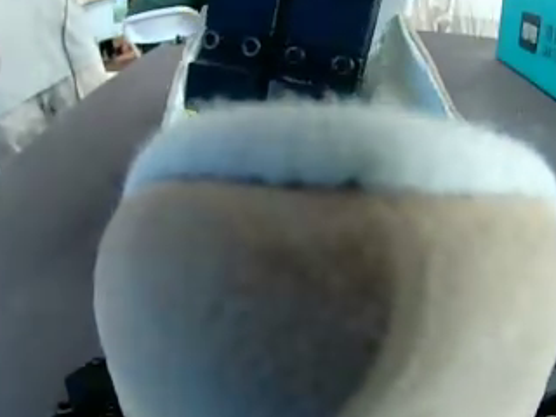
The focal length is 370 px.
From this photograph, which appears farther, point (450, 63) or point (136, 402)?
point (450, 63)

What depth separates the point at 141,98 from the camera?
1.401 ft

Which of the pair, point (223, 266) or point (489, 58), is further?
point (489, 58)

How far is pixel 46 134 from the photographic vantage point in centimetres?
38.1

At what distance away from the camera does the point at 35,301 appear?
0.17m

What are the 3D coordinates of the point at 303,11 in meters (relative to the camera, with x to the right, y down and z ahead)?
(0.005, -0.046, 0.076)

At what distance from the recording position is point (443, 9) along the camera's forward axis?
34.33 inches

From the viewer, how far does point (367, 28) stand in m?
0.07

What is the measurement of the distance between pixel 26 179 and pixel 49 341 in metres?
0.21

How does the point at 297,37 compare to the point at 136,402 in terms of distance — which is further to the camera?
the point at 297,37

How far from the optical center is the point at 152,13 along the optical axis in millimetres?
1410

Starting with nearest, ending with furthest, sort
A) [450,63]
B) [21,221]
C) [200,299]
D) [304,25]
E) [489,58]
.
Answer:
[200,299]
[304,25]
[21,221]
[450,63]
[489,58]

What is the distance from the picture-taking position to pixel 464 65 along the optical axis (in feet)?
1.49

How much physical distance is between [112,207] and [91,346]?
113 millimetres

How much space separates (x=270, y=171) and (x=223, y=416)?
1.30 inches

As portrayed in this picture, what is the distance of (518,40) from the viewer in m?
0.41

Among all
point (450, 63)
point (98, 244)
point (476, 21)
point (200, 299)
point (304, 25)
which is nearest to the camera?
point (200, 299)

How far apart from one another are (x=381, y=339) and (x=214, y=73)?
0.07 meters

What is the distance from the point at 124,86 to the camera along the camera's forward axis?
49.3 cm

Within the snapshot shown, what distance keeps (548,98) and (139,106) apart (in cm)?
49.9

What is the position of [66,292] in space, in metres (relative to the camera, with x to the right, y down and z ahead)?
(-0.119, 0.046, 0.176)

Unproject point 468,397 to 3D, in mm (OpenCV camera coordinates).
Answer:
(25, 26, 40)

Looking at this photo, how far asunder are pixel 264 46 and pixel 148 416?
8.1cm
